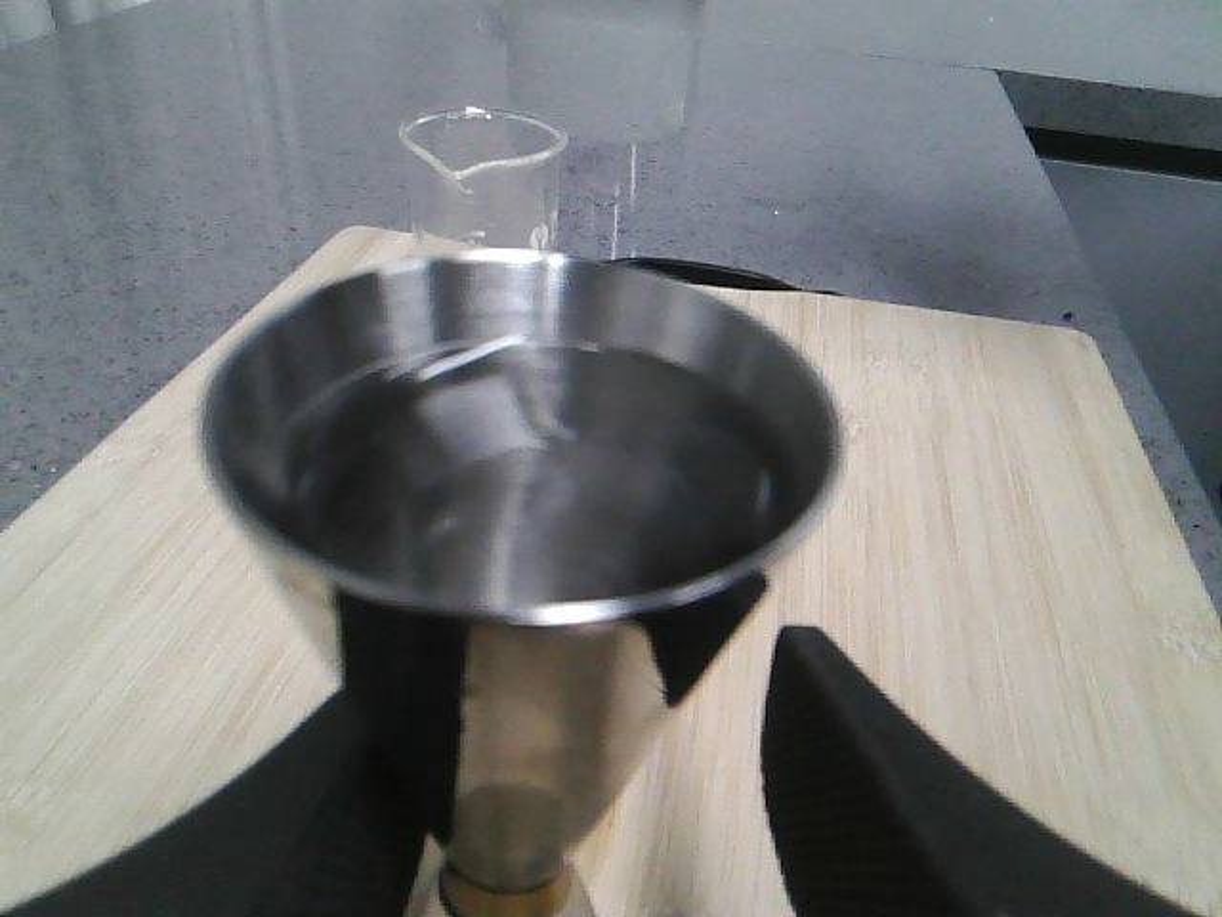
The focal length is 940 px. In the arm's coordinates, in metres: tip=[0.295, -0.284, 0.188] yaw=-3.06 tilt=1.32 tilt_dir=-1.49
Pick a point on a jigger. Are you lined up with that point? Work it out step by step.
Jigger: at (520, 461)
Spot straight below the gripper: (608, 688)
Offset right in the picture ≈ -0.010 m
Offset up in the picture ≈ 0.007 m
Picture right, in the arm's axes = (cos(yaw), sin(yaw)) = (cos(-3.06), sin(-3.06)) = (-0.997, -0.082)
Picture up, in the arm's axes = (-sin(yaw), cos(yaw)) = (0.082, -0.997)
Move = offset right · picture right + offset up · picture up = -0.010 · (-0.997, -0.082) + 0.007 · (0.082, -0.997) = (0.011, -0.006) m
Target = tip + move = (0.295, -0.284) + (0.011, -0.006) = (0.306, -0.290) m
Length of the move = √(0.011² + (-0.006)²) = 0.013 m
Lined up (within 0.02 m)? 0.013 < 0.02, so yes
